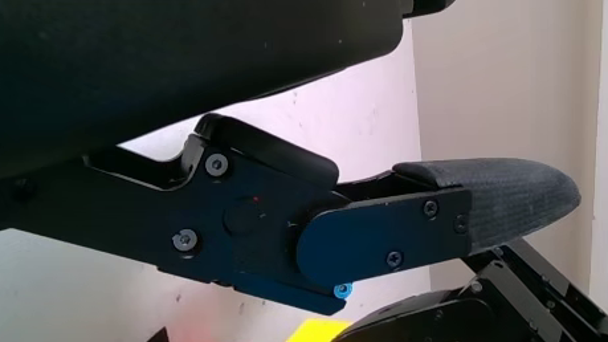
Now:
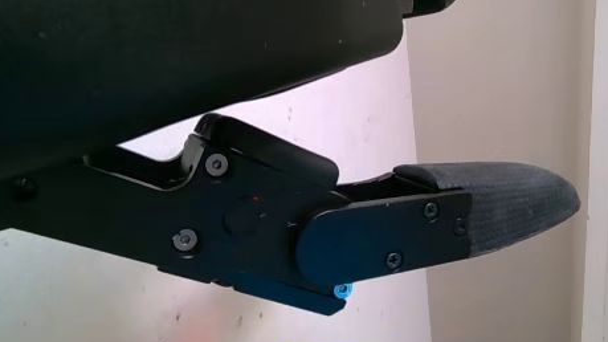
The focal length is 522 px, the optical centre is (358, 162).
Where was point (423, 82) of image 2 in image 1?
[428, 80]
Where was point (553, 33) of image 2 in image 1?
[559, 31]
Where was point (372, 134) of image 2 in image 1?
[377, 129]
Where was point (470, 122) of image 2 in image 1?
[475, 121]
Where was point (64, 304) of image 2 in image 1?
[61, 276]
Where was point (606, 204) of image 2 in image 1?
out of view
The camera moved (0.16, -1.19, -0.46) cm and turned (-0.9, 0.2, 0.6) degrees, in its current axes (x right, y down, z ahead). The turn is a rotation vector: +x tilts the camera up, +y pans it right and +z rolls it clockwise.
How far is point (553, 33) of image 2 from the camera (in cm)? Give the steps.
Match in image 1: (559, 31)
Lens distortion: small
With the camera's turn undone = (559, 31) rotated by (0.9, -0.2, -0.6) degrees = (556, 20)
Shift in y = 20 - 33 = -13 px
Pixels from centre = 20 - 162 = -142 px
Depth = (focal length · move down - pixels from centre · move ahead) / shift = (522 · (-1.19) - (-142) · (-0.46)) / (-13) = (-621.18 - 65.32) / (-13) = -686.5 / (-13) = 52.8 cm
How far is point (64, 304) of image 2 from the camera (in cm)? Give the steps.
Match in image 1: (61, 276)
Lens distortion: small
With the camera's turn undone = (61, 276) rotated by (0.9, -0.2, -0.6) degrees = (61, 271)
Shift in y = 271 - 304 = -33 px
Pixels from centre = 271 - 162 = 109 px
Depth = (focal length · move down - pixels from centre · move ahead) / shift = (522 · (-1.19) - 109 · (-0.46)) / (-33) = (-621.18 - (-50.14)) / (-33) = -571.04 / (-33) = 17.3 cm
